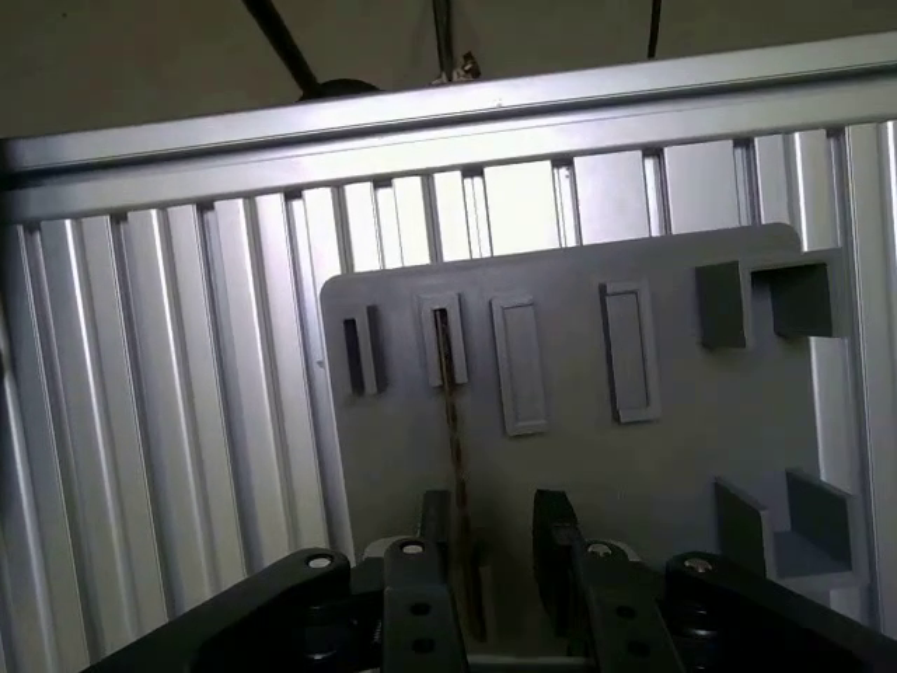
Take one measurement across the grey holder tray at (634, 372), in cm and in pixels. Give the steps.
Real span ≈ 20.7 cm
Edges: (343, 475), (813, 417)
Apparent span = √((813 - 343)² + (475 - 417)²) = 474 px
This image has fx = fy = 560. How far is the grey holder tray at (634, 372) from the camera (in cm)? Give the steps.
Depth = focal length · real span / apparent span = 560 · 20.7 / 474 = 24.5 cm
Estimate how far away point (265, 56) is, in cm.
102.3
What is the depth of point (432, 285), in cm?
23.7
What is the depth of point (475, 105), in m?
0.24
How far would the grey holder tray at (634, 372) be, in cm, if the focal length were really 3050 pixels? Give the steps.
Depth = focal length · real span / apparent span = 3050 · 20.7 / 474 = 133.2 cm
